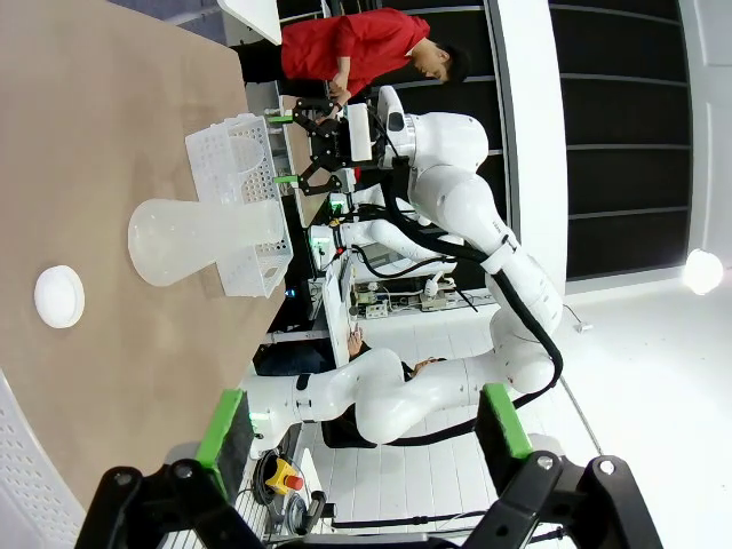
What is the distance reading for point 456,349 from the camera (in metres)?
4.501

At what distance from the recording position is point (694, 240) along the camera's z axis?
434.7 cm

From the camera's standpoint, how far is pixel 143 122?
0.444 m

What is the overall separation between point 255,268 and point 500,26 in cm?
442.5

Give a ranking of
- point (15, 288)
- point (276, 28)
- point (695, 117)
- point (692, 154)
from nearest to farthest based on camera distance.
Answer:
1. point (15, 288)
2. point (276, 28)
3. point (695, 117)
4. point (692, 154)

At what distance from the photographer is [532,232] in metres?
4.755

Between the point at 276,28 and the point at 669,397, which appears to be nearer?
the point at 276,28

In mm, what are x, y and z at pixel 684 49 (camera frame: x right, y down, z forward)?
(3954, -2872, 3372)

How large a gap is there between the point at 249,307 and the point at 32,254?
504mm

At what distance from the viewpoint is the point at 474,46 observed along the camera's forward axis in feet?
13.224

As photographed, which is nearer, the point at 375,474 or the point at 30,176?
the point at 30,176

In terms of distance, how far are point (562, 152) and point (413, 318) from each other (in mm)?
2743

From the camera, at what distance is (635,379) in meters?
3.436

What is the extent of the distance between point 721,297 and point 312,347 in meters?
5.408

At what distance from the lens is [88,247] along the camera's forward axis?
1.111ft

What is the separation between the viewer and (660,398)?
308.8 centimetres

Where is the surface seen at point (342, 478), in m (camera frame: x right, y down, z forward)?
(-0.174, 1.595, 3.117)

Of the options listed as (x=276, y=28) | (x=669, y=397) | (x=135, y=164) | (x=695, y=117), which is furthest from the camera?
(x=695, y=117)

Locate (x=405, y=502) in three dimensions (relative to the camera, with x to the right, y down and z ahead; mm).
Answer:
(311, 1650, 2800)

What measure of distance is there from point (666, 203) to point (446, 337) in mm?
3455

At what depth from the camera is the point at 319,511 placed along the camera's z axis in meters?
1.110

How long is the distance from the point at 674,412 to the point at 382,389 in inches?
141.05
